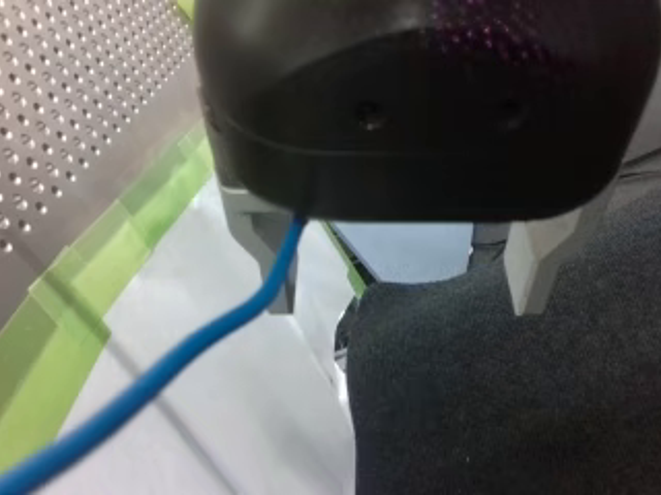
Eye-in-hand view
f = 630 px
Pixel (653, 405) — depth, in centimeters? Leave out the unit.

54.8

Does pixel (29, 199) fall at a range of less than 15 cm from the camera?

no

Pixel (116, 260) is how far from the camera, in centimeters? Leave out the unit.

39.4

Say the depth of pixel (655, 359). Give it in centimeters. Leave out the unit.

57.3

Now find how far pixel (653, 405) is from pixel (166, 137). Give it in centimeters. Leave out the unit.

48.2

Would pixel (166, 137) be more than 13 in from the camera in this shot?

yes

